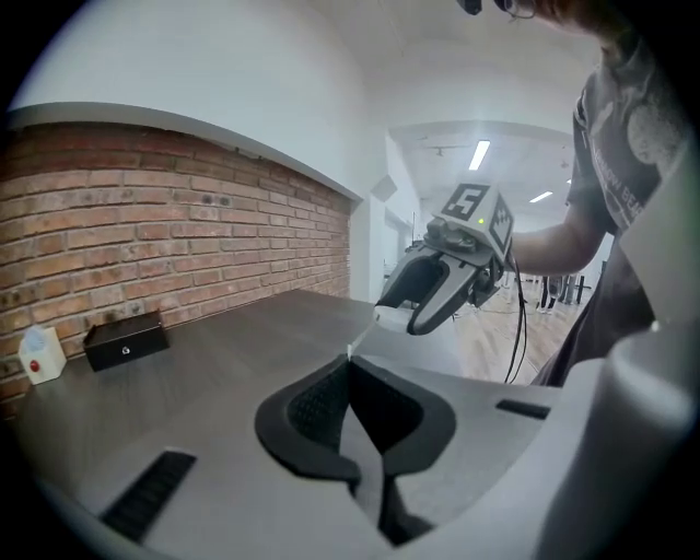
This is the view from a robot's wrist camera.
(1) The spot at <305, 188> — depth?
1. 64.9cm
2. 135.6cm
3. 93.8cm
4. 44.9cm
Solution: 3
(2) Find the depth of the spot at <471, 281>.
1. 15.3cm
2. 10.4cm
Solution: 1
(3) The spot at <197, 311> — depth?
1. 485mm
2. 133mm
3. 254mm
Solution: 1
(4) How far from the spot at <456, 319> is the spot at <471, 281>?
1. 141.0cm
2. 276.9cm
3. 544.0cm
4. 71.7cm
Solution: 2
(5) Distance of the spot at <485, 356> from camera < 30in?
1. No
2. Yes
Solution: 1
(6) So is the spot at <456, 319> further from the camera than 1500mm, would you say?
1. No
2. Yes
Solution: 2
